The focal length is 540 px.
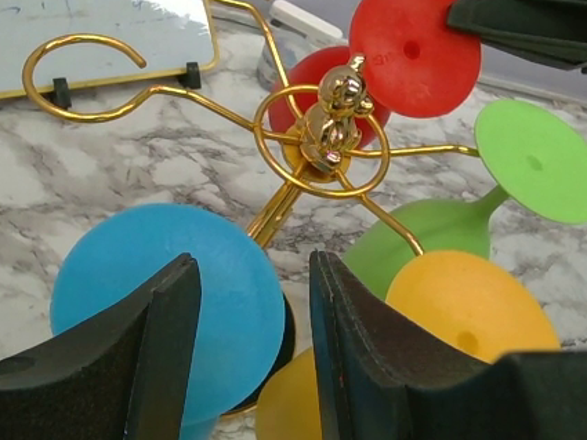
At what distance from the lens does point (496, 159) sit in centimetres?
26.1

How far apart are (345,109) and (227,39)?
1.703ft

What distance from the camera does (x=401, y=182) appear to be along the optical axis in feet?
2.168

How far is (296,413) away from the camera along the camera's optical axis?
0.279 meters

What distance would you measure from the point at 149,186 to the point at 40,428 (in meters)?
0.514

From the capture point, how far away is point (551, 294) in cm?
64.3

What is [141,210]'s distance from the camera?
0.610 feet

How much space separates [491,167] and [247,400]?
28.9 centimetres

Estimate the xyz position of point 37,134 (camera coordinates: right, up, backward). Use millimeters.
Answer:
(-260, 87, -537)

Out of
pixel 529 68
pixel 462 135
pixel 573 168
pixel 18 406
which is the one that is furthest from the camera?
pixel 529 68

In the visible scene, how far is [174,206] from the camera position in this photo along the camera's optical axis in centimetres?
18.6

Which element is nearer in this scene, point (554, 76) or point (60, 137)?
point (60, 137)

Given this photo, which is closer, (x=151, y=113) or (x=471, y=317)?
(x=471, y=317)

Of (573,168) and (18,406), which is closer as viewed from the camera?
(18,406)

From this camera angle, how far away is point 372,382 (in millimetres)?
64

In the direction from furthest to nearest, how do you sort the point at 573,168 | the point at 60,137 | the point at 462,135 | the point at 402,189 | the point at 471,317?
the point at 462,135 > the point at 402,189 > the point at 60,137 > the point at 573,168 > the point at 471,317

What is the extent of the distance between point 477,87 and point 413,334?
797mm

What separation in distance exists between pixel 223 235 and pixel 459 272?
9.4 cm

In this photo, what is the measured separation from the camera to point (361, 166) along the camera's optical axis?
0.654m

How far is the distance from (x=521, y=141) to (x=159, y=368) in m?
0.235

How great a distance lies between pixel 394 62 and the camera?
273mm

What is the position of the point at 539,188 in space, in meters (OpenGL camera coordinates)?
(0.117, 0.015, -0.260)

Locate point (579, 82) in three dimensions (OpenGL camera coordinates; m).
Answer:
(0.456, 0.221, -0.860)
